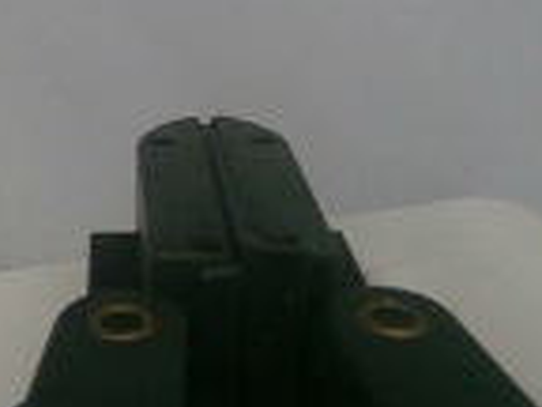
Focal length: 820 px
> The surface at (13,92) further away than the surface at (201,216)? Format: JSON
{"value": true}
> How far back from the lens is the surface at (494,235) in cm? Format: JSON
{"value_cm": 14.0}
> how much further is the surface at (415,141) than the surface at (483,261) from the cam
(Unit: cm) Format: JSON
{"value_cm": 4.7}
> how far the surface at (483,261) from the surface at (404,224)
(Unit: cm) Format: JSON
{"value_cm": 1.3}
